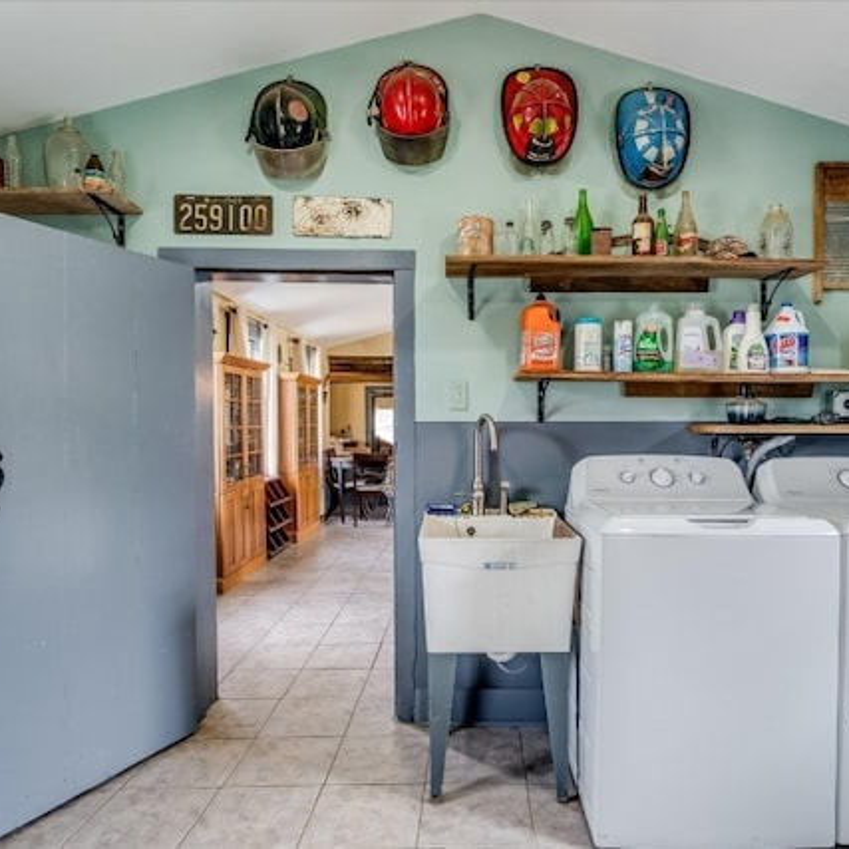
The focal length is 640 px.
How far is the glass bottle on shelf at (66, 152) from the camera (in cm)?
235.2
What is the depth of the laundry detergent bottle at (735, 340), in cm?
232.6
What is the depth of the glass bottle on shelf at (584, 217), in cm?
232.4
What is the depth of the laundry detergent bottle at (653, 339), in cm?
231.8
